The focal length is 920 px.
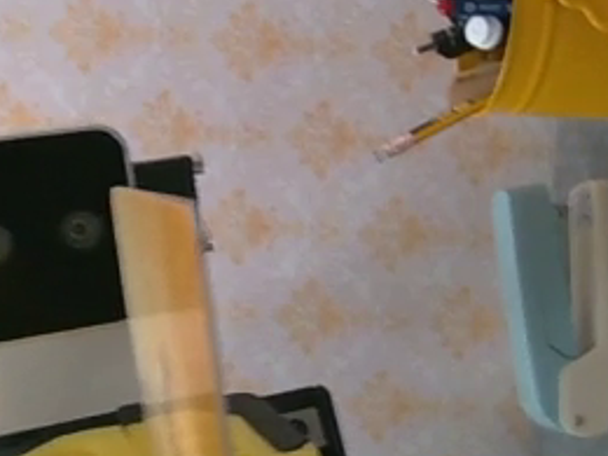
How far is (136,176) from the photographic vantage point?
19.0cm

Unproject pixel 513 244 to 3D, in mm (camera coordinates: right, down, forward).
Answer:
(123, 10, 552)

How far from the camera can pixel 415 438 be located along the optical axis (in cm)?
72.9

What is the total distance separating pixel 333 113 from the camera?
696mm

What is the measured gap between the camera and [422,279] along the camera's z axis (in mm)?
715

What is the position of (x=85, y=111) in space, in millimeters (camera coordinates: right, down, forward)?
(-166, -88, 681)

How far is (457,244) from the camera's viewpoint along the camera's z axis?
0.713m

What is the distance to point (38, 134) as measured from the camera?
0.181 metres

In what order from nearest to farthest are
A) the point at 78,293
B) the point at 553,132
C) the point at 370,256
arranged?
the point at 78,293
the point at 553,132
the point at 370,256

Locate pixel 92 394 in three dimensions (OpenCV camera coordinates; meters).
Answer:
(-0.044, 0.035, 0.189)

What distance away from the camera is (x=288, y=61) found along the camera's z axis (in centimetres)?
69.0

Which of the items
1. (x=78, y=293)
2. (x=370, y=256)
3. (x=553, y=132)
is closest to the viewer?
(x=78, y=293)

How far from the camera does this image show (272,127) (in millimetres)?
694

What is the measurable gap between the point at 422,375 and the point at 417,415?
32 mm

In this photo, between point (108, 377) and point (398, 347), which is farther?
point (398, 347)

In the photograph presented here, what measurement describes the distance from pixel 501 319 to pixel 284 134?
22.1cm

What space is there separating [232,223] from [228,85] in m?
0.105

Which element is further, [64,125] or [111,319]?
[64,125]

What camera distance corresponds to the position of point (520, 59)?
40.8cm

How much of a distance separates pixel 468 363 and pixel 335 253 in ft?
0.447

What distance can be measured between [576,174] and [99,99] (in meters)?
0.346

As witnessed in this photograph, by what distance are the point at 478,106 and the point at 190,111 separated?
30.6cm

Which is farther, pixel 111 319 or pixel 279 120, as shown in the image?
pixel 279 120
